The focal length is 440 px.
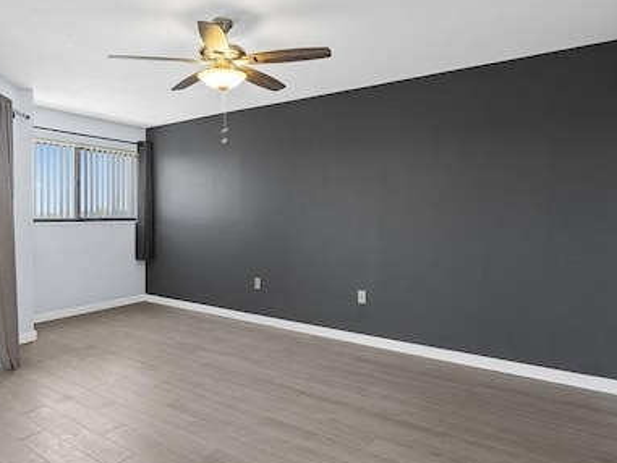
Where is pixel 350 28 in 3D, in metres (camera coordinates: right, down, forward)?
(0.26, -1.37, 3.02)

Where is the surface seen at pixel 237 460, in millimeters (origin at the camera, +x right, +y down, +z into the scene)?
(-386, 1190, 2296)

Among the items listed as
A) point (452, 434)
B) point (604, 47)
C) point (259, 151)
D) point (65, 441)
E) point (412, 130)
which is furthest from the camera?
point (259, 151)

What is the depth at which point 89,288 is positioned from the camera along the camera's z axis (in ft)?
17.7

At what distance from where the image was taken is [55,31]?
9.02 ft

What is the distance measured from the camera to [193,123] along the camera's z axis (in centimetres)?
572

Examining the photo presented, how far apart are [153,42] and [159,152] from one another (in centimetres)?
320

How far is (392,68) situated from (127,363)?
3.42 metres

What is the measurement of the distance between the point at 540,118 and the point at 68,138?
196 inches

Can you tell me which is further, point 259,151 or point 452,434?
point 259,151

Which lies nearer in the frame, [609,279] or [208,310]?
[609,279]

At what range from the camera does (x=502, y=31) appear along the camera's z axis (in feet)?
10.5

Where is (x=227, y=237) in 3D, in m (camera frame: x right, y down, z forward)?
(-1.05, 0.07, 5.50)

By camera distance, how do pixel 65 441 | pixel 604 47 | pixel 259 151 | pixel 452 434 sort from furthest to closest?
1. pixel 259 151
2. pixel 604 47
3. pixel 452 434
4. pixel 65 441

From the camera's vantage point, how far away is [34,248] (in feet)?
15.5

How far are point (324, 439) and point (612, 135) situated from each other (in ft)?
9.62

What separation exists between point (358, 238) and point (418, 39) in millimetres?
1959

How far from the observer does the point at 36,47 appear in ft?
9.84

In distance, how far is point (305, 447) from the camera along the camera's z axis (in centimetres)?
248

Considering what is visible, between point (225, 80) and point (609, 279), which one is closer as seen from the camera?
point (225, 80)

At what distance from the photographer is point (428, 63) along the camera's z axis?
3855 mm

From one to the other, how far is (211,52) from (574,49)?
2726mm

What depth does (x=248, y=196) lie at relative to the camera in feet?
17.5
